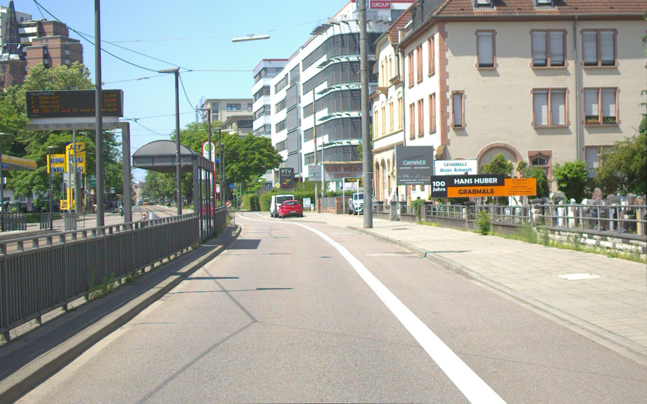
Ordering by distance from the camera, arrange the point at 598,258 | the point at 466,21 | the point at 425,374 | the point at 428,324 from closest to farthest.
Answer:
the point at 425,374 → the point at 428,324 → the point at 598,258 → the point at 466,21

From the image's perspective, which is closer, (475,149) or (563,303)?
(563,303)

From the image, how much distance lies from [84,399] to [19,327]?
2904 mm

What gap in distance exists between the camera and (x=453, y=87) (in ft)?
214

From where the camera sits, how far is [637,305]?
48.3 feet

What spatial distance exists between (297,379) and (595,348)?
11.7 feet

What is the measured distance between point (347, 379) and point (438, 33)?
60.8 meters

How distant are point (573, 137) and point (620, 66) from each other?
490 cm

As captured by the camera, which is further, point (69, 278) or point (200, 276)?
point (200, 276)

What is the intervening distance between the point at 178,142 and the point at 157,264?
11.6m

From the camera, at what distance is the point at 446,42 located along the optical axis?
65567 millimetres

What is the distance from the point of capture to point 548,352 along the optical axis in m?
11.0

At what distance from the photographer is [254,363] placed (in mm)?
10221

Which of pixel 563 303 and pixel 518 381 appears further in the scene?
pixel 563 303

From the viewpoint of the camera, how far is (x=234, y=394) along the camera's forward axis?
8.65 metres

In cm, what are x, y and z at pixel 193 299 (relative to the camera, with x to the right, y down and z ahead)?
(-187, 147, 1687)

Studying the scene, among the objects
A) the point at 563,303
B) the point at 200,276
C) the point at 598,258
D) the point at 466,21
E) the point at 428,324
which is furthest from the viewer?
the point at 466,21

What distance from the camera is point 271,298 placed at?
55.9 feet

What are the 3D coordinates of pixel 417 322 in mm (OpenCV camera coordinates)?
(1153, 1476, 13829)

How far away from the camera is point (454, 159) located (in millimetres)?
54851

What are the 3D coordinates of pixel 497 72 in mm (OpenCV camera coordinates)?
(9943, -7050, 65296)

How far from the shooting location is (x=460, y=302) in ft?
53.7

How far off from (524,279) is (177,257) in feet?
27.7
